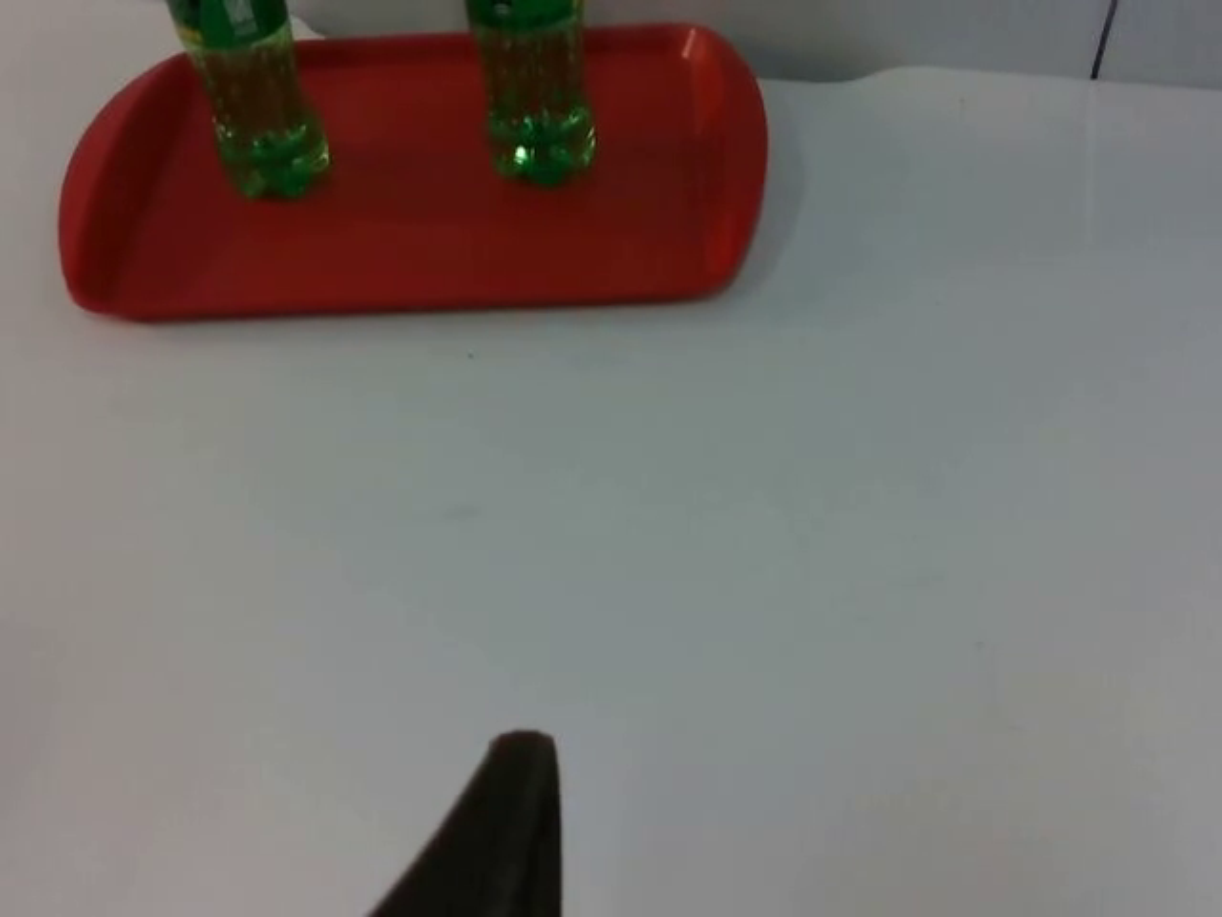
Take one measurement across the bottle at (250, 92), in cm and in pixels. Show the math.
True size ≈ 4.8 cm
Endpoints: (212, 105), (297, 77)
Size in pixels = √((297 − 212)² + (105 − 77)²) = 89 px
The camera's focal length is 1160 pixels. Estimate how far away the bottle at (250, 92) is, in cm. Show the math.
Distance = focal length × true size ÷ size in pixels = 1160 × 4.8 ÷ 89 = 62.6 cm
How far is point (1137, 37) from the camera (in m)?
0.684
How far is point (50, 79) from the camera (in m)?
0.771
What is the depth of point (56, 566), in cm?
50.4
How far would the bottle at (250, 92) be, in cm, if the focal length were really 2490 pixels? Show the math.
Distance = focal length × true size ÷ size in pixels = 2490 × 4.8 ÷ 89 = 134.3 cm
